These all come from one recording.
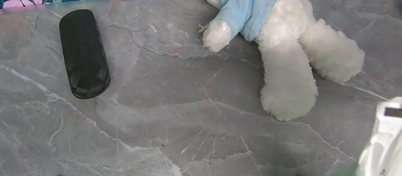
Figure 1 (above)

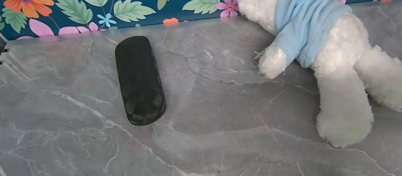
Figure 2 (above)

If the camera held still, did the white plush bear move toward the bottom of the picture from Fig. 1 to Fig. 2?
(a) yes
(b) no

a

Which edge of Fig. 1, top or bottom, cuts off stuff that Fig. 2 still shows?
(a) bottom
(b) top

b

